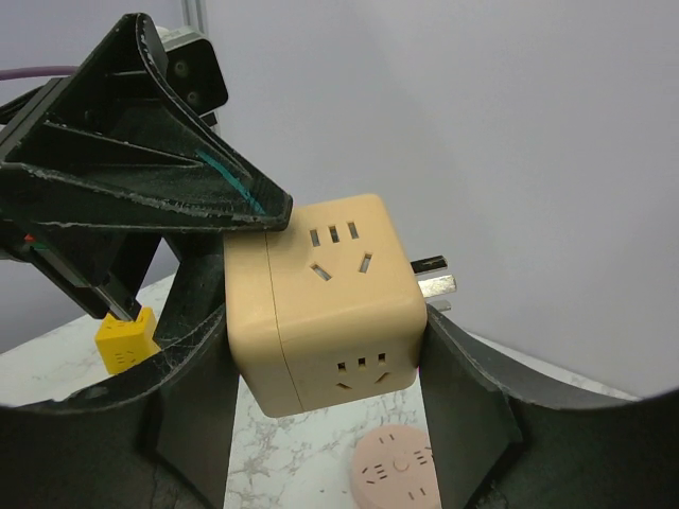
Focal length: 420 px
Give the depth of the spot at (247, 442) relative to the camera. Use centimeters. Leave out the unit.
47.6
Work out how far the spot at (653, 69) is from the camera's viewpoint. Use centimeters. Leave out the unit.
41.1
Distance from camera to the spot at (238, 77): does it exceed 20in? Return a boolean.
True
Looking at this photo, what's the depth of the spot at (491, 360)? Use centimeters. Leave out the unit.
9.2
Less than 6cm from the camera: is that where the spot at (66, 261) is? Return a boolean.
False
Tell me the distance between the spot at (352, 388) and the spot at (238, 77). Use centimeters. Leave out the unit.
74.1
